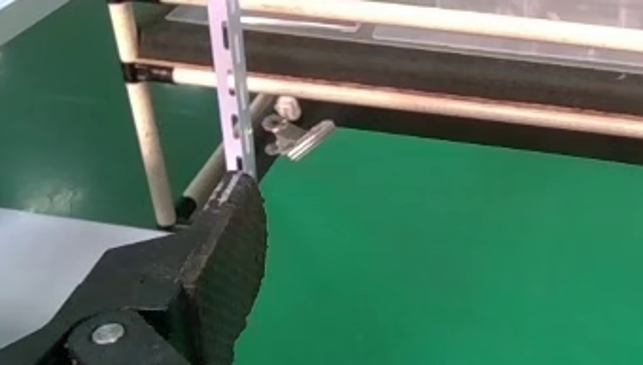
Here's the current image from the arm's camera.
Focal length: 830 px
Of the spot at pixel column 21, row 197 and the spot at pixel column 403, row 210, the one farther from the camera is the spot at pixel column 21, row 197.
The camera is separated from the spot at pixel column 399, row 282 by 672 mm.
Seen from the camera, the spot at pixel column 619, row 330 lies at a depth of 609 mm.
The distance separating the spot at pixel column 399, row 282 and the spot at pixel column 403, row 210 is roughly 95 mm.
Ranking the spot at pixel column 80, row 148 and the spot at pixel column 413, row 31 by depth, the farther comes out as the spot at pixel column 80, row 148.
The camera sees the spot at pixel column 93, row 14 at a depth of 3087 mm.
